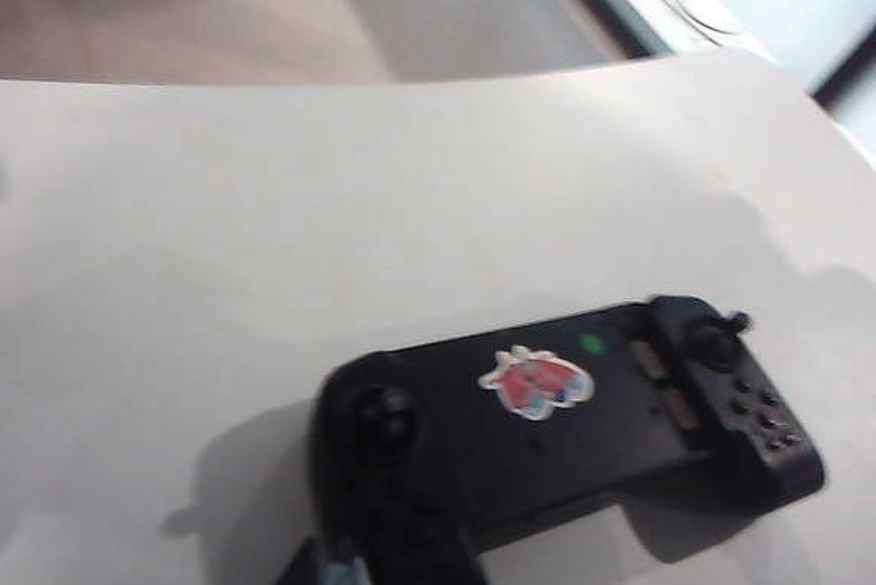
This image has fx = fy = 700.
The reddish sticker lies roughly nine inches from the fingertips.
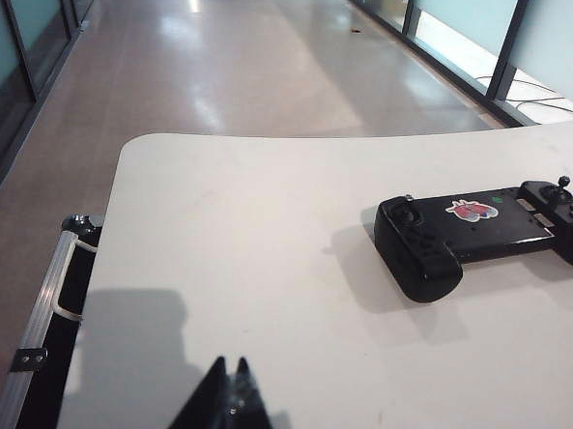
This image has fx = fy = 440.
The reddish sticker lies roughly sixteen inches from the fingertips.
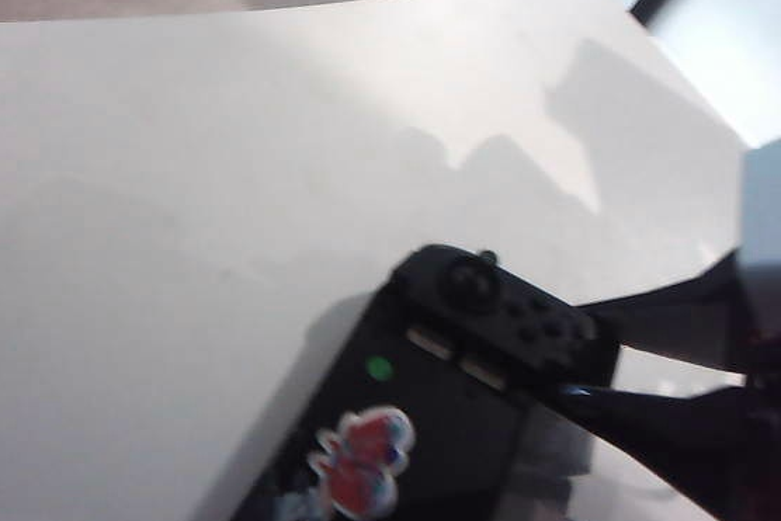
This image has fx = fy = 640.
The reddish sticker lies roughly six inches from the fingertips.
